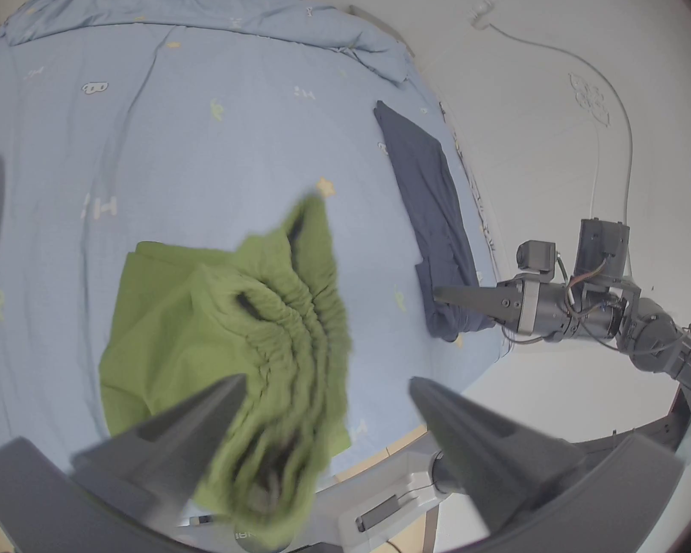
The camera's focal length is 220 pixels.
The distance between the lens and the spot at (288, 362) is 25.7 centimeters.
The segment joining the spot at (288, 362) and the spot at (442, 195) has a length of 56.4 centimeters.
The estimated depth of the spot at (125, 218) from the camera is 18.0 centimeters.
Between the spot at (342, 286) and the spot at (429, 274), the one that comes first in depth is the spot at (342, 286).
